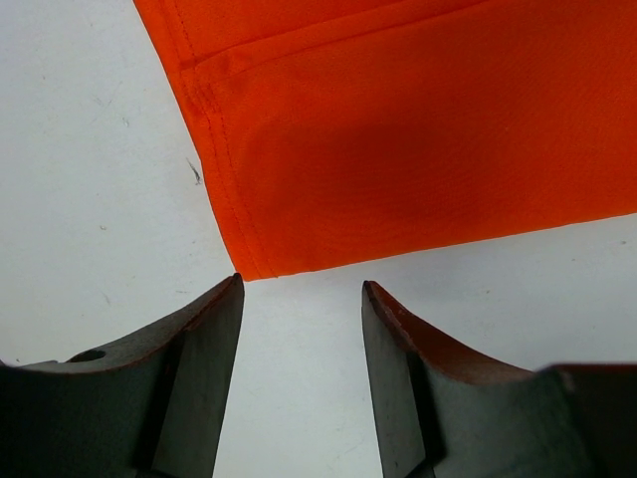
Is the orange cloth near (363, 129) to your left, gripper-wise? No
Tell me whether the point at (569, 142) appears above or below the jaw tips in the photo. Above
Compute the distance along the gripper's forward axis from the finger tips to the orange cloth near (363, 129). 0.064 m
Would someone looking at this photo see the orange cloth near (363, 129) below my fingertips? No
